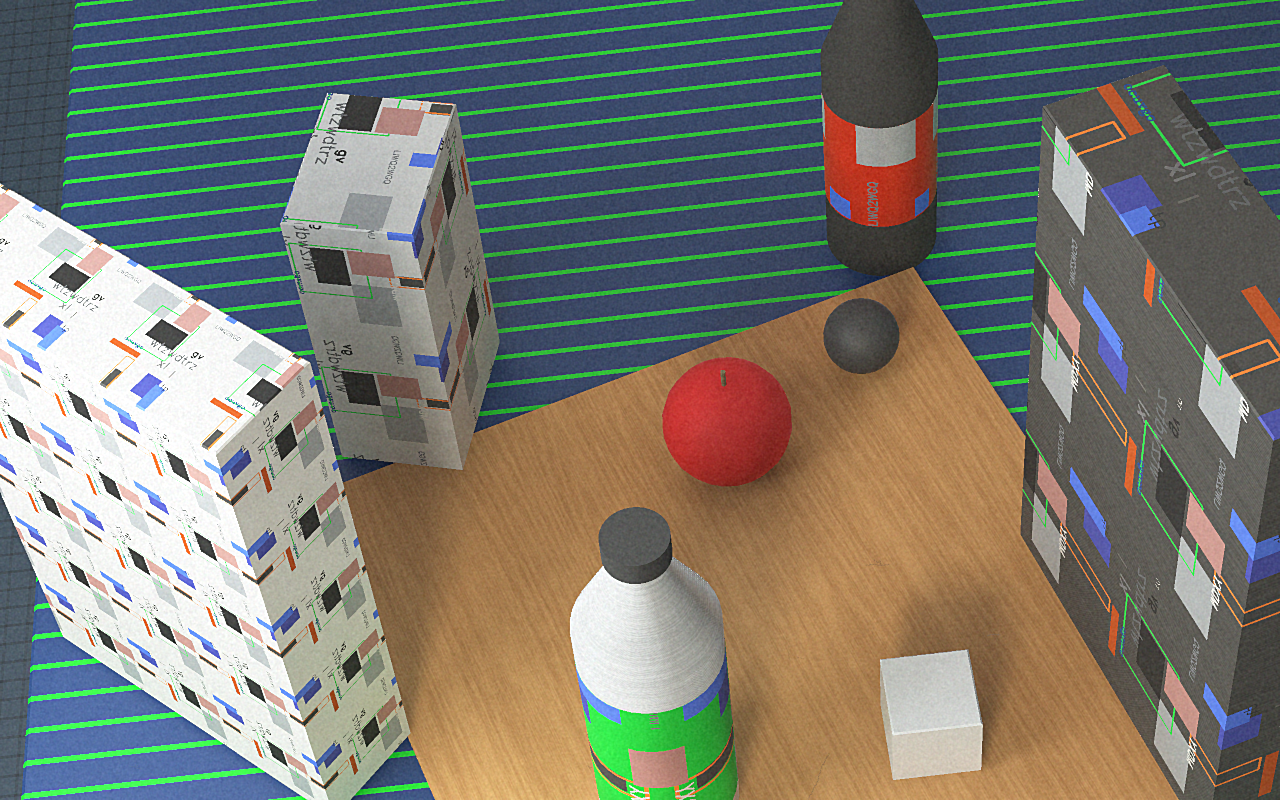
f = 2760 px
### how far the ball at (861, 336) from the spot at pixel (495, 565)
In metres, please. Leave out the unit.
0.22

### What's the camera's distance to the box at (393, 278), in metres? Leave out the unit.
1.32

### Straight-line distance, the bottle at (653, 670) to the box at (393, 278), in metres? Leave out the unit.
0.26

